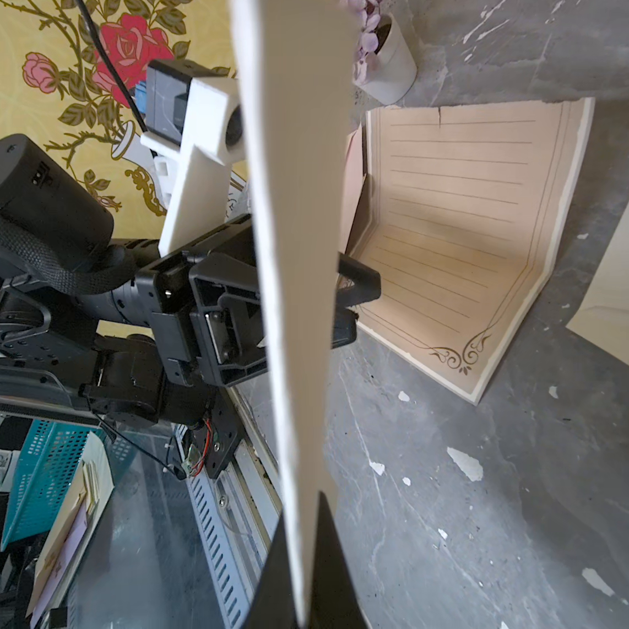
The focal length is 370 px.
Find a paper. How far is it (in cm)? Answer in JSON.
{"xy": [471, 171], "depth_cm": 27.9}
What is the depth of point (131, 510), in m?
0.569
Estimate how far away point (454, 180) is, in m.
0.293
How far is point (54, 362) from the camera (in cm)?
35.4
